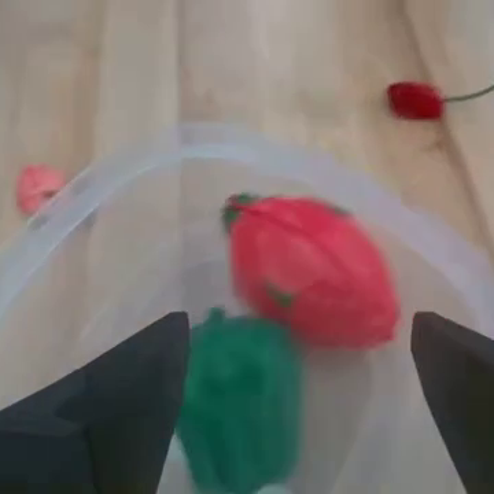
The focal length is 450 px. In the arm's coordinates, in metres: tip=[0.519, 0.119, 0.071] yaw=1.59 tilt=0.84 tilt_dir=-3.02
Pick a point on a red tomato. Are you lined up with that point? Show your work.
Red tomato: pixel (310, 269)
Going straight down, the gripper lands at: (313, 382)
Gap right in the picture ≈ 0.001 m
Gap up in the picture ≈ 0.026 m
Picture right, in the arm's axes = (cos(yaw), sin(yaw)) = (cos(1.59), sin(1.59)) = (-0.019, 1.000)
Picture up, in the arm's axes = (-sin(yaw), cos(yaw)) = (-1.000, -0.019)
Move = gap right × picture right + gap up × picture up = 0.001 × (-0.019, 1.000) + 0.026 × (-1.000, -0.019) = (-0.026, 0.001) m
New position = tip + move = (0.519, 0.119) + (-0.026, 0.001) = (0.493, 0.120) m
Length of the move = √((-0.026)² + 0.001²) = 0.026 m
Lined up (within 0.02 m)? 0.026 ≥ 0.02, so no
